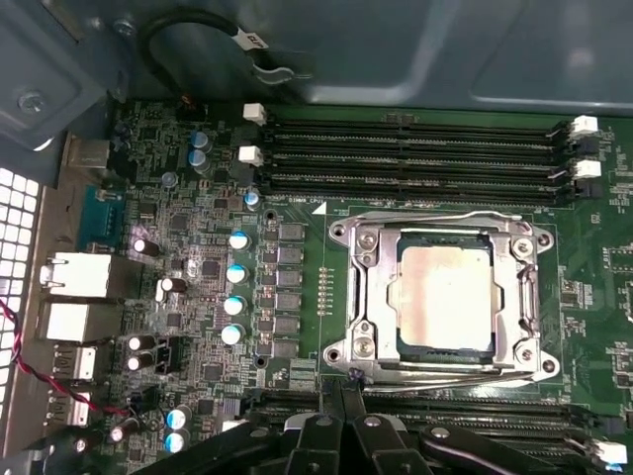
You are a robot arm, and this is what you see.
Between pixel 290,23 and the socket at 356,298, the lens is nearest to pixel 290,23.
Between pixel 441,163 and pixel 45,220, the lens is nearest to pixel 45,220.
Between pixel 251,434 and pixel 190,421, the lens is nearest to pixel 251,434.
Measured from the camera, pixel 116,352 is 0.176 m away.
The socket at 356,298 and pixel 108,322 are 0.108 m apart.
